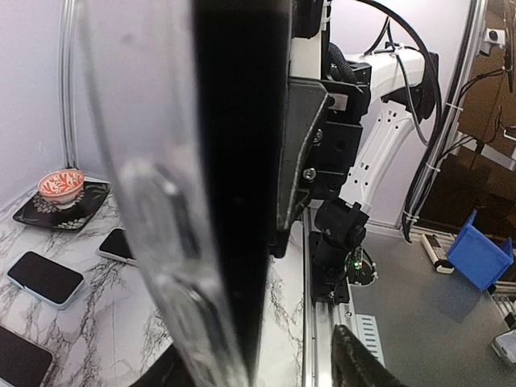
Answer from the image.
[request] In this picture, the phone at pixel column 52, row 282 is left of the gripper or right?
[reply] left
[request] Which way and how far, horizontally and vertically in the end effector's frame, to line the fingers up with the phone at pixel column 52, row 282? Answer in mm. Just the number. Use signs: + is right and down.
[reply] -336, 171
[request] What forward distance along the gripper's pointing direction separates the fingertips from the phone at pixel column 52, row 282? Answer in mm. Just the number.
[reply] 182
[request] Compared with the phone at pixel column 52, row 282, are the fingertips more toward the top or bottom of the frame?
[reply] bottom
